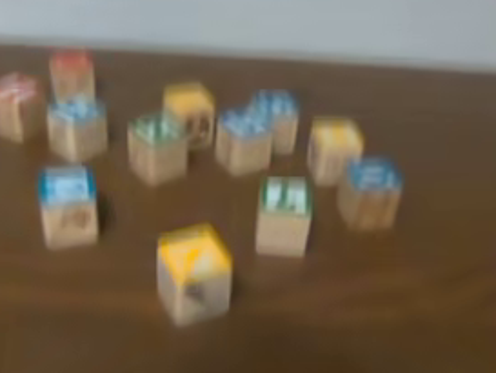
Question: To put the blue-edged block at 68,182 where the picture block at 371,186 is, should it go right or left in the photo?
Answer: right

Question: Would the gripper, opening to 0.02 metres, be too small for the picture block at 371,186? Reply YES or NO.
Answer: YES

